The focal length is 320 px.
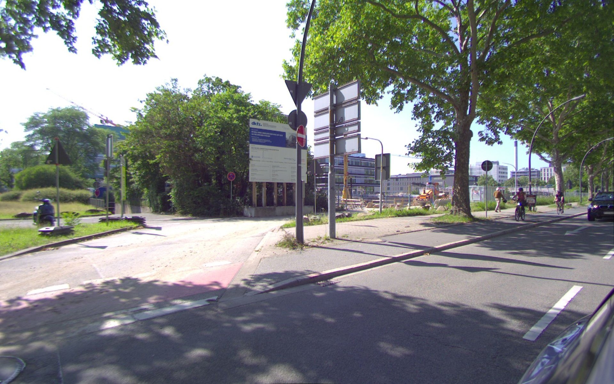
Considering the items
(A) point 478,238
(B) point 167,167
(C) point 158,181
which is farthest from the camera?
(C) point 158,181

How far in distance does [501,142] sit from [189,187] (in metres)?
23.5

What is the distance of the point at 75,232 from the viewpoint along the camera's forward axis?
1006 centimetres

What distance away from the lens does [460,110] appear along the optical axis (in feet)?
54.7

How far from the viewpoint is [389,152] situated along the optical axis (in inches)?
719

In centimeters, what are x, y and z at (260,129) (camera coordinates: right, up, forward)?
(-300, 400, 2257)

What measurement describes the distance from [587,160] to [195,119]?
57.0 meters

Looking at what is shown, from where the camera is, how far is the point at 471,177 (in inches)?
647

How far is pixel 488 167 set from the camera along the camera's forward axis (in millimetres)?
17811

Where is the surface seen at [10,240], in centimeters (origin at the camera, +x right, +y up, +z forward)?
(-777, -134, 842)

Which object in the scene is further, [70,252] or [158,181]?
[158,181]

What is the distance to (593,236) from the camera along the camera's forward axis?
11041 millimetres

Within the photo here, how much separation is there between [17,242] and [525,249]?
13683mm

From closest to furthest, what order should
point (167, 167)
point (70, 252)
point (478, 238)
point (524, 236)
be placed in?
1. point (70, 252)
2. point (478, 238)
3. point (524, 236)
4. point (167, 167)

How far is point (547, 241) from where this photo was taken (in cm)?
1021

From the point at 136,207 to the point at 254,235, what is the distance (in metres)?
36.0

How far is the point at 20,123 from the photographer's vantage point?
7207 cm

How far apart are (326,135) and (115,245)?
6.85 m

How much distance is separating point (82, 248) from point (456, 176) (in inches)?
636

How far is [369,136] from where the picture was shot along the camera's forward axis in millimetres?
19204

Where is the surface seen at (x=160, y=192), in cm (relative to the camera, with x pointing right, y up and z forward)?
(-1399, -38, 3125)

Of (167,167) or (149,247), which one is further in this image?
(167,167)

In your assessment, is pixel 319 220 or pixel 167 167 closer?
pixel 319 220
